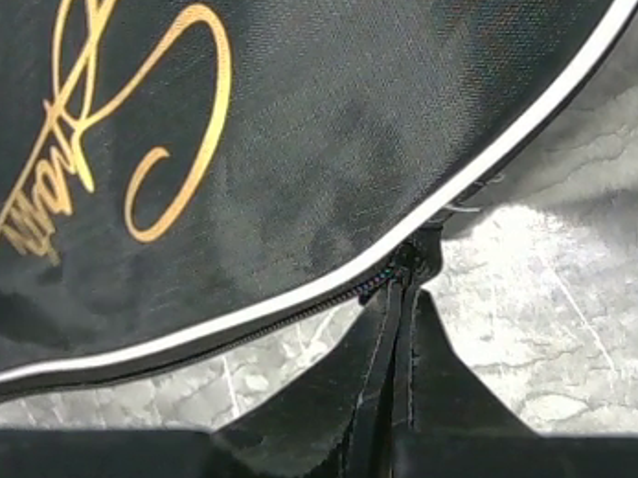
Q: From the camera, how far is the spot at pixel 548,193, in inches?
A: Around 6.2 inches.
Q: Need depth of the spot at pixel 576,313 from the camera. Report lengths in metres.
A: 0.166 metres from the camera.
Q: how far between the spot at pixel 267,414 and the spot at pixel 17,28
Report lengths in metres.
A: Roughly 0.131 metres.
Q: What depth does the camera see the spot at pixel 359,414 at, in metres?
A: It's 0.084 metres away.
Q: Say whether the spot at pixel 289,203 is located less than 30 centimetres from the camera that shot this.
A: Yes.
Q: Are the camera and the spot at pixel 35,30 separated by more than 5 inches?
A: Yes.
